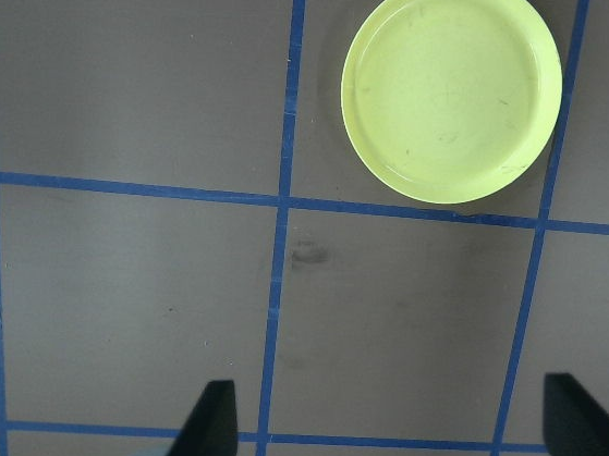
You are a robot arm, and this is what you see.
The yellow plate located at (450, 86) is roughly 0.184 m across.
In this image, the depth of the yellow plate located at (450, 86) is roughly 0.427 m.
